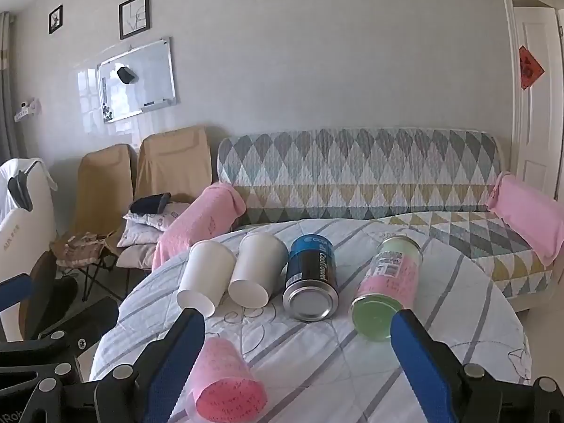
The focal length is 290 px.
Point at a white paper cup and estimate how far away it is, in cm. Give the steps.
Position in the image: (263, 254)
Opposite edges: (248, 308), (269, 233)
Size in the image = √((269 − 248)² + (308 − 233)²) = 78 px
True size ≈ 10.4 cm
Distance = focal length × true size ÷ size in the image = 290 × 10.4 ÷ 78 = 38.7 cm
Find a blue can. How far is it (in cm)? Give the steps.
Position in the image: (310, 297)
Opposite edges: (286, 278), (335, 278)
Size in the image = 335 − 286 = 49 px
True size ≈ 5.6 cm
Distance = focal length × true size ÷ size in the image = 290 × 5.6 ÷ 49 = 33.1 cm
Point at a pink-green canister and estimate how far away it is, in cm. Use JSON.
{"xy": [388, 286], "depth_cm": 27.7}
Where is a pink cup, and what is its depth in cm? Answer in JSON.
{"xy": [224, 389], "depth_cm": 19.8}
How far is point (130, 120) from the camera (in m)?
1.493
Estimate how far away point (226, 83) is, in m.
1.387
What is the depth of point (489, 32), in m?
1.097
